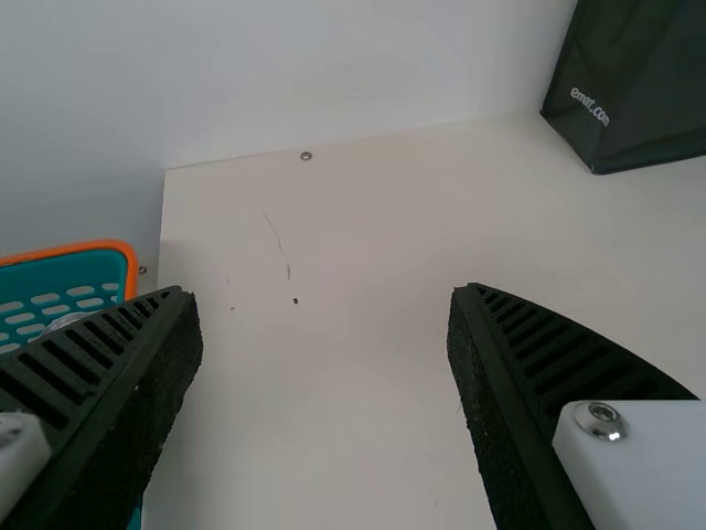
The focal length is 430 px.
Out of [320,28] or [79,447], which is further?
[320,28]

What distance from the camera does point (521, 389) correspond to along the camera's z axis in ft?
0.27

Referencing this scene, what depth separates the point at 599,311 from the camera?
37.8 centimetres

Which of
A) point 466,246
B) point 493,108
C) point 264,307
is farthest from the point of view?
point 493,108

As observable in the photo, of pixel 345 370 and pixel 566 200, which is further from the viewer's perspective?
pixel 566 200

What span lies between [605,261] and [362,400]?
0.888ft

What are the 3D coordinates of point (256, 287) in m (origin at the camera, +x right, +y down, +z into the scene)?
(-0.091, 0.027, 0.407)

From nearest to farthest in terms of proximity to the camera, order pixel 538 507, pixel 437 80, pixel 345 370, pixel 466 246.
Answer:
pixel 538 507 → pixel 345 370 → pixel 466 246 → pixel 437 80

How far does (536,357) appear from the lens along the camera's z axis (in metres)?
0.09

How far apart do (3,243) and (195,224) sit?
0.29m

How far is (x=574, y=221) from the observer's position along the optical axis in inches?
17.54

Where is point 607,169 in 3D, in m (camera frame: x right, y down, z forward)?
(0.288, -0.101, 0.484)

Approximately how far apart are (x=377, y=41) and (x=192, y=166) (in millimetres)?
259

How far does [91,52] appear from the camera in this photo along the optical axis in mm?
407

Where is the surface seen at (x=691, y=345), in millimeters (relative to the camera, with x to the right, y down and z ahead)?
(282, 72, 356)

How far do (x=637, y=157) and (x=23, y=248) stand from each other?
2.514 ft

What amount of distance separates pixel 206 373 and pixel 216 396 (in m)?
0.02

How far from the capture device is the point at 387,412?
0.33 metres

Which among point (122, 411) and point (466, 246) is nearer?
point (122, 411)

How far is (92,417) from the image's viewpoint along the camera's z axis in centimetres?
7.4

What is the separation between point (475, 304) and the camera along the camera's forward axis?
111 mm

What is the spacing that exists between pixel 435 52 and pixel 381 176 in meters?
0.15

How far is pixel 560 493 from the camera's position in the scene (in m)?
0.06
